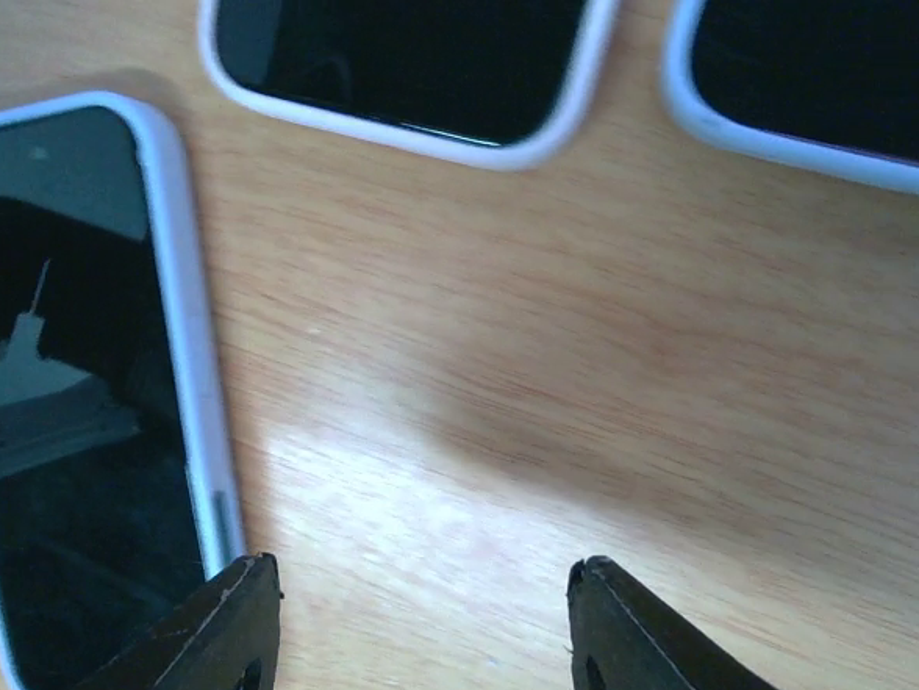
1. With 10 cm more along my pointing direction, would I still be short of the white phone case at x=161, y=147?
no
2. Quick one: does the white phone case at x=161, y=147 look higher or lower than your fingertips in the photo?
higher
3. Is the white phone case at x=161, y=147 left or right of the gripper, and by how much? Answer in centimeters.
5.5 cm left
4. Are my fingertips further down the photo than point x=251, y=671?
no
